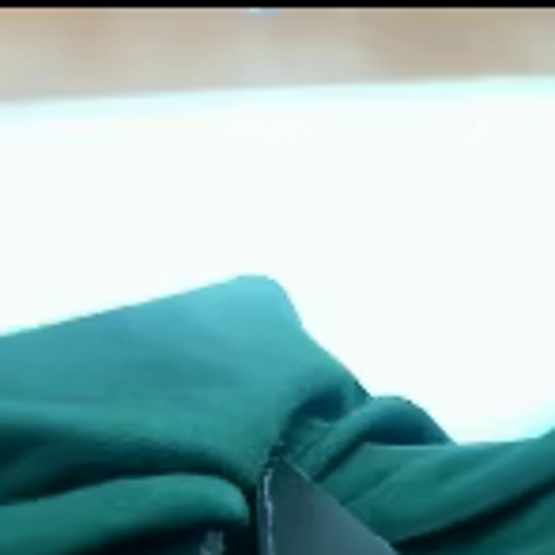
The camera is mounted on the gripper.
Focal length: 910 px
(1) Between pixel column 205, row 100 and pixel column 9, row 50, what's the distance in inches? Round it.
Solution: approx. 7 in
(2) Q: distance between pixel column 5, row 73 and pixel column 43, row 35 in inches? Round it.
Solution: approx. 2 in
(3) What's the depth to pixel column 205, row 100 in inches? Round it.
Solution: approx. 32 in
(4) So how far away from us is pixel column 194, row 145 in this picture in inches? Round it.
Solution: approx. 31 in
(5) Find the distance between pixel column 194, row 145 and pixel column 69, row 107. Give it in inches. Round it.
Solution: approx. 4 in
